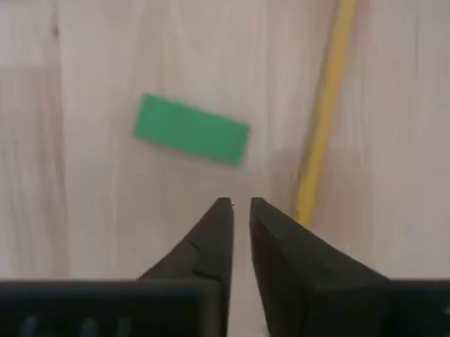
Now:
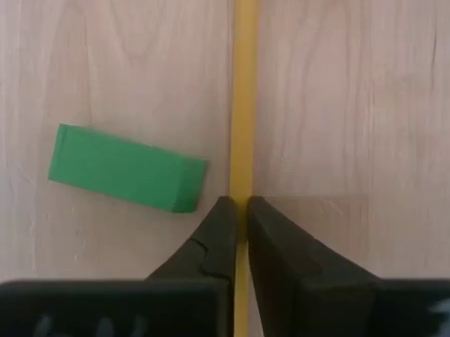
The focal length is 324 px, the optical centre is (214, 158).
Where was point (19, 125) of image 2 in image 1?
[109, 96]
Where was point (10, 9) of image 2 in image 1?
[108, 10]
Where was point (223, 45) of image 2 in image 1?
[265, 41]
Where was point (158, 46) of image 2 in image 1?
[217, 40]
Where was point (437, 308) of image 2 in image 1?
on the gripper
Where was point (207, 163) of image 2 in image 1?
[252, 129]
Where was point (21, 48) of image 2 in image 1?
[114, 38]
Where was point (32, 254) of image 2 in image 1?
[113, 196]
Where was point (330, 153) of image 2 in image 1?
[341, 122]
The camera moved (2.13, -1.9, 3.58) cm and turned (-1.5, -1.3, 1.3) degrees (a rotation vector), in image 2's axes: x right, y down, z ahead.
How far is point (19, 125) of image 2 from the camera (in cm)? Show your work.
Match in image 1: (109, 96)
Lens distortion: small
With the camera's turn undone = (109, 96) rotated by (1.5, 1.3, -1.3) degrees = (115, 90)
Shift in x = 115 - 19 = 96 px
Pixels from centre = 115 - 214 = -99 px
Depth = (focal length * move right - pixels from centre * move ahead) / shift = (324 * 2.13 - (-99) * 3.58) / 96 = (690.12 - (-354.42)) / 96 = 1044.54 / 96 = 10.9 cm
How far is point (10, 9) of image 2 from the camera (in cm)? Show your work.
Match in image 1: (108, 10)
Lens distortion: small
With the camera's turn undone = (108, 10) rotated by (1.5, 1.3, -1.3) degrees = (111, 3)
Shift in x = 111 - 10 = 101 px
Pixels from centre = 111 - 214 = -103 px
Depth = (focal length * move right - pixels from centre * move ahead) / shift = (324 * 2.13 - (-103) * 3.58) / 101 = (690.12 - (-368.74)) / 101 = 1058.86 / 101 = 10.5 cm
